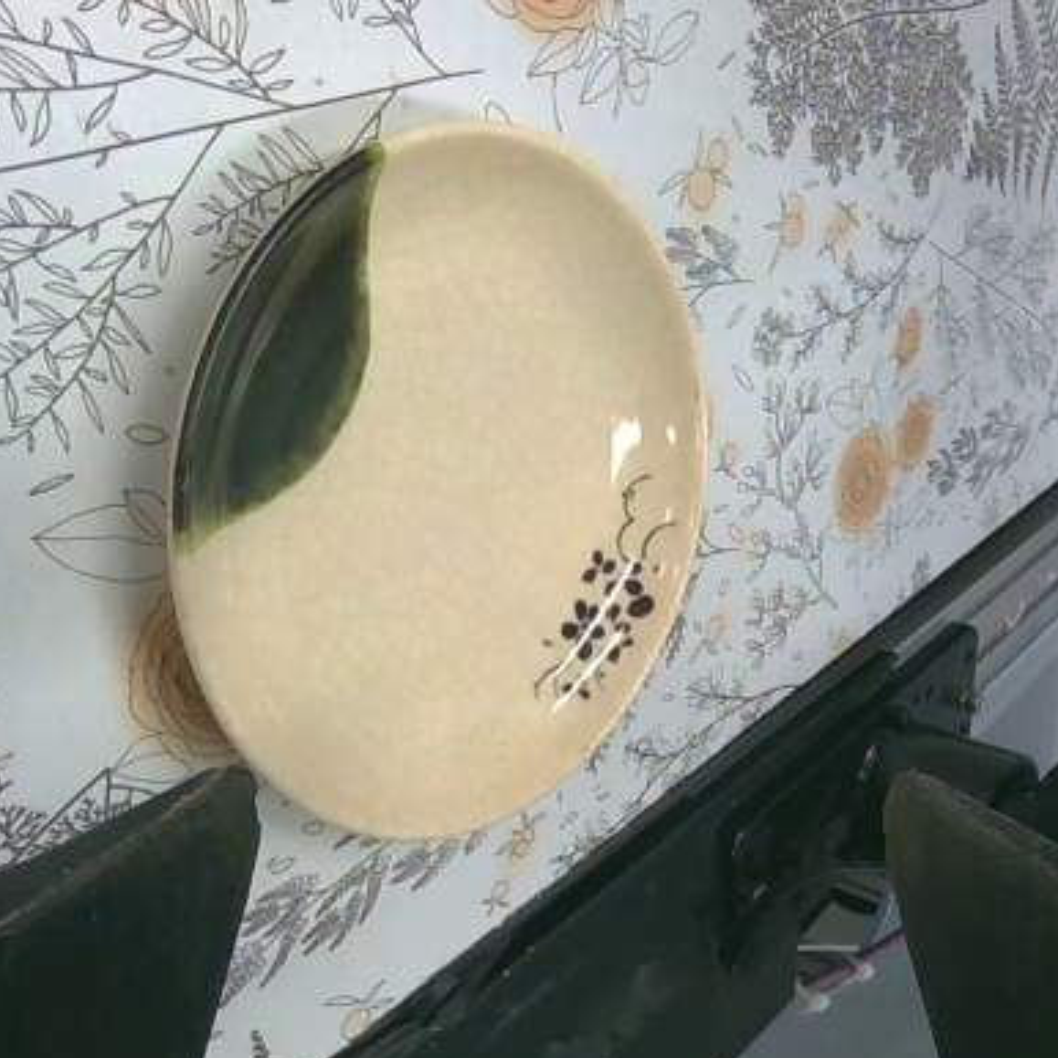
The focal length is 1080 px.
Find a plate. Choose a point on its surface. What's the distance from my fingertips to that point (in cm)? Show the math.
Where the fingertips would meet: at (569, 798), depth ~ 14.9 cm
Plate: at (439, 464), depth ~ 24.0 cm
Ahead = object depth - fingertip depth = 24.0 - 14.9 = 9.1 cm
Right of the fingertips ~ -3.0 cm
Down from the fingertips ~ -6.3 cm
Distance = sqrt(ahead**2 + right**2 + down**2) = sqrt(9.1**2 + (-3.0)**2 + (-6.3)**2) = 11.5 cm
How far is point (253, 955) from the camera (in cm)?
23.6
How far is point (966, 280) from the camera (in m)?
0.417
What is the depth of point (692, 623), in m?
0.332
